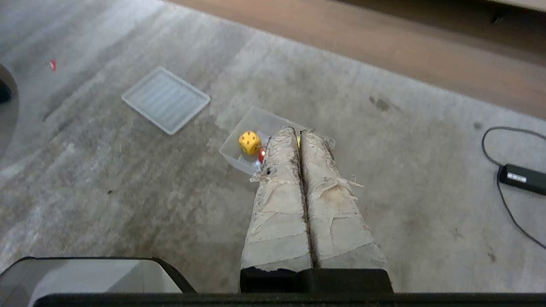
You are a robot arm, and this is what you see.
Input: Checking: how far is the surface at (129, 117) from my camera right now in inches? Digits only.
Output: 35
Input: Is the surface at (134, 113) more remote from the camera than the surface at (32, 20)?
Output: no
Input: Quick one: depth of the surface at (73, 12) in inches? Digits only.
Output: 48
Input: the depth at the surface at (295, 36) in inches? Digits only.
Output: 42
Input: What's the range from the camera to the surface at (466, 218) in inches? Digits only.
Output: 27
